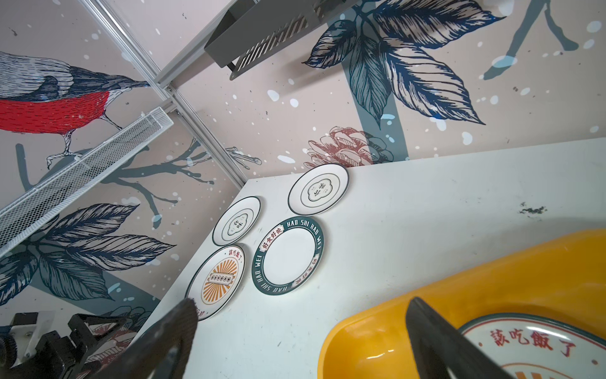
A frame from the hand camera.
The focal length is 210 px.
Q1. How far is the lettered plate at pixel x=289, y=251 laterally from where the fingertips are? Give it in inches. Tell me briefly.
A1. Roughly 1.2 in left.

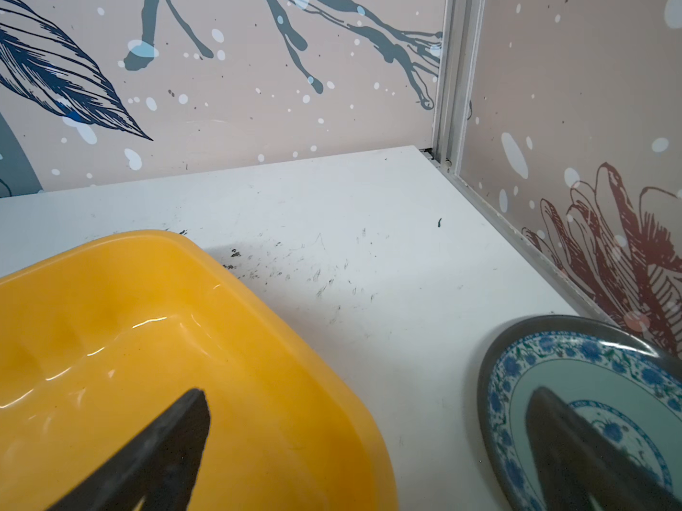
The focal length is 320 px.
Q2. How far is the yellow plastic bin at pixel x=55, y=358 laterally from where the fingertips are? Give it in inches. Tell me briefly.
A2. Roughly 7.9 in left.

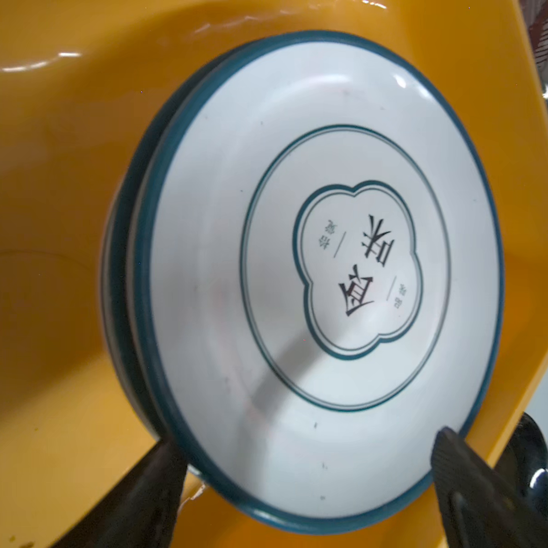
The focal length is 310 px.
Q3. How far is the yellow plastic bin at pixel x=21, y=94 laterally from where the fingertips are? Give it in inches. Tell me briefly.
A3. Roughly 4.2 in left.

